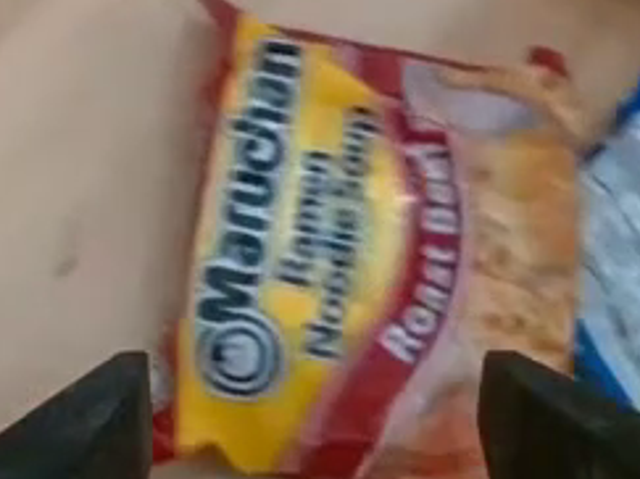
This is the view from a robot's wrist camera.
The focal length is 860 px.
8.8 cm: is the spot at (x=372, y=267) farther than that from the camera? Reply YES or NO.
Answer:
YES.
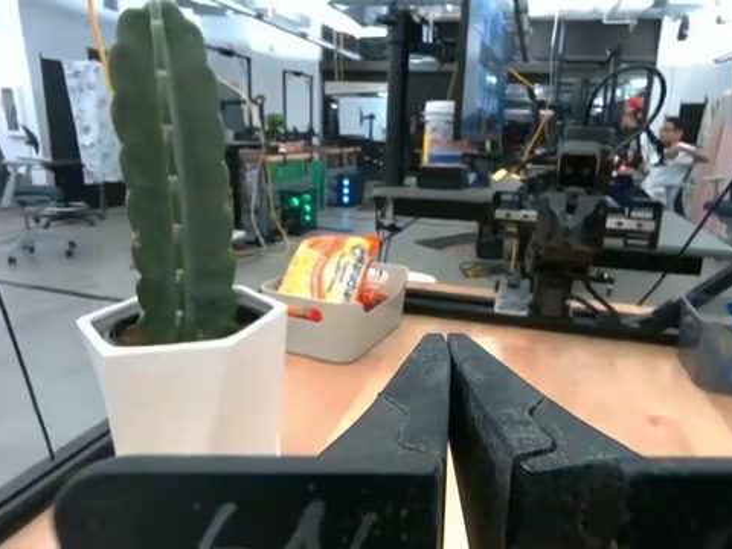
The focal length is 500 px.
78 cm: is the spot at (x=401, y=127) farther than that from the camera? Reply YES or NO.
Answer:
YES.
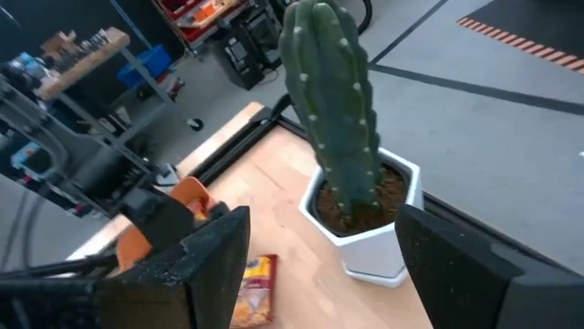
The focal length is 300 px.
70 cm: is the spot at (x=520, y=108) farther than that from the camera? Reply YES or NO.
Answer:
YES.
